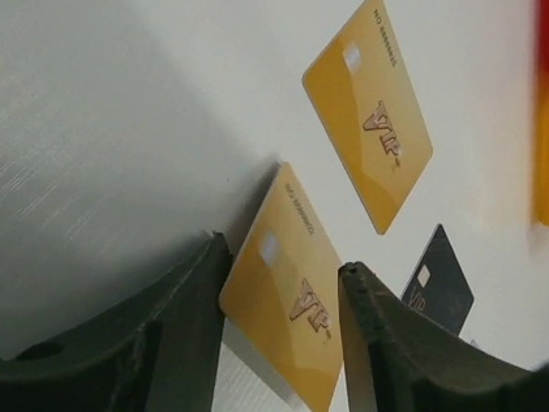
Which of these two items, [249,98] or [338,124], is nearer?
[249,98]

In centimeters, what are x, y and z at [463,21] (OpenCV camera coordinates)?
(9.2, -8.9, 24.2)

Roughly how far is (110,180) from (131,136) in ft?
0.039

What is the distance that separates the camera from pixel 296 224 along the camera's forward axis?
0.173m

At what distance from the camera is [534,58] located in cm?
32.0

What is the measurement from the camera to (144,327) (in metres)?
0.092

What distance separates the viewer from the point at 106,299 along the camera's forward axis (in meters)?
0.130

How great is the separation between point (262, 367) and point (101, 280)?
0.074m

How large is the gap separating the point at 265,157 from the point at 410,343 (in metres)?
0.091

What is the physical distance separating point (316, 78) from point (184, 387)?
10.6cm

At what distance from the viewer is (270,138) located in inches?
6.38

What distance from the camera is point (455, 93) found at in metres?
0.249

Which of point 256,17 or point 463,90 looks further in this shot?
point 463,90

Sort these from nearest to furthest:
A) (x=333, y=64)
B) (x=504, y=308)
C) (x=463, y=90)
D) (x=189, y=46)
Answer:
(x=189, y=46), (x=333, y=64), (x=463, y=90), (x=504, y=308)

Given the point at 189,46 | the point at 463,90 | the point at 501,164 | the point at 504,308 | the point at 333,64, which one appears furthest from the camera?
the point at 504,308

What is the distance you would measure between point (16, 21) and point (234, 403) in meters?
0.128

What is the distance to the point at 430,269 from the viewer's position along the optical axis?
0.858 feet

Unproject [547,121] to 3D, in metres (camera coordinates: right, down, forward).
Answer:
(0.187, -0.058, 0.340)

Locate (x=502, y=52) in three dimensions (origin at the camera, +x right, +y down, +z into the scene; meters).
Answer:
(0.130, -0.087, 0.283)

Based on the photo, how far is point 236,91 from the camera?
0.149m

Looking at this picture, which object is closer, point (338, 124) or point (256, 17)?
point (256, 17)

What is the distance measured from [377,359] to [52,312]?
7.7 cm

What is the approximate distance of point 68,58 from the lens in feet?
0.371
